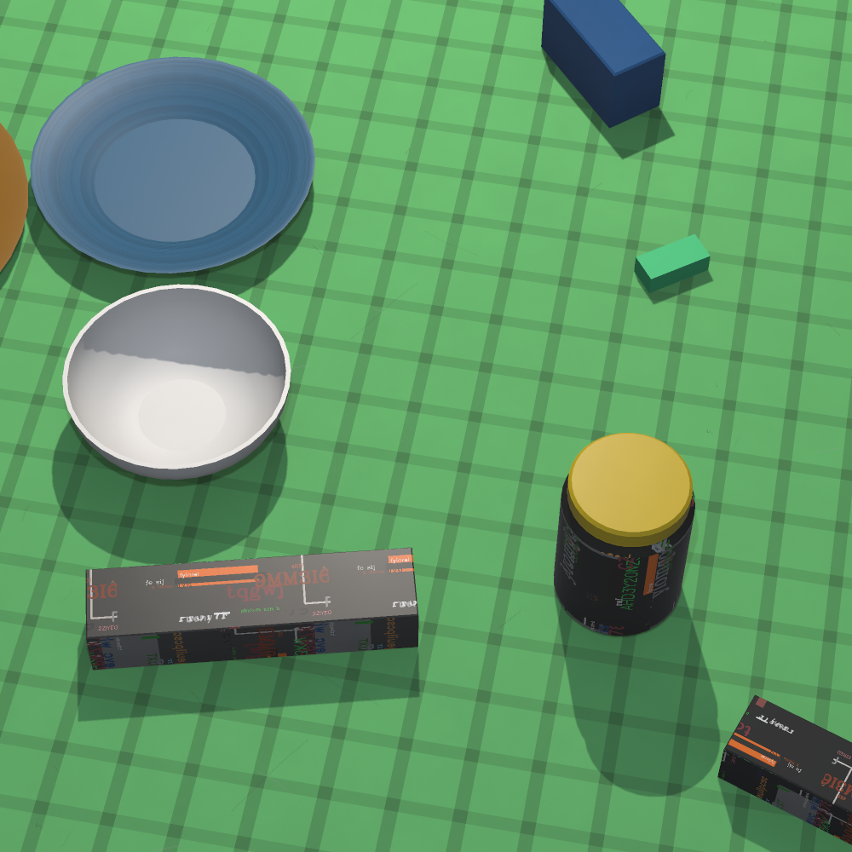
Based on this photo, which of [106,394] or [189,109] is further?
[189,109]

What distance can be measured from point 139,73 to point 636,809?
2.109 feet

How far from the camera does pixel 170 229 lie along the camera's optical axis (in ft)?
5.52

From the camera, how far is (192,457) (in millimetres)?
1576

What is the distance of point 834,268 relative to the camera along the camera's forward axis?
167.2cm

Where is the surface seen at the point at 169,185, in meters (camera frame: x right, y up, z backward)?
(-0.176, 0.165, -1.705)

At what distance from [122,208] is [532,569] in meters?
0.39

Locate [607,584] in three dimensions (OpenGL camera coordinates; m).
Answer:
(0.106, -0.093, -1.457)

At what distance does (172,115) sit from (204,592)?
41.1 cm

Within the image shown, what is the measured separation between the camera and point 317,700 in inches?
58.38

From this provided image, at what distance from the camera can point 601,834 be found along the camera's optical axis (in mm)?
1435

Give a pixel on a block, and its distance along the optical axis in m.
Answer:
(671,263), 1.654 m

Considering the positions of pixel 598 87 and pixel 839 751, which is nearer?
pixel 839 751

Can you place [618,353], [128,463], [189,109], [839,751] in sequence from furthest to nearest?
1. [189,109]
2. [618,353]
3. [128,463]
4. [839,751]

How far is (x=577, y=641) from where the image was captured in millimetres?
1507

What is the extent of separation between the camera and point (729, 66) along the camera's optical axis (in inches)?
69.92

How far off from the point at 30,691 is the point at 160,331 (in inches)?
10.33

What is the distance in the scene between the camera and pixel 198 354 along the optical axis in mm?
1617
